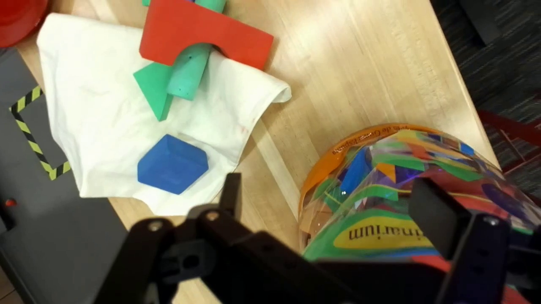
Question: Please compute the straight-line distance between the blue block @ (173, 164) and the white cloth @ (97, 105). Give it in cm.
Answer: 14.7

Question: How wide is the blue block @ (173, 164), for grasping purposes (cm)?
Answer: 8.4

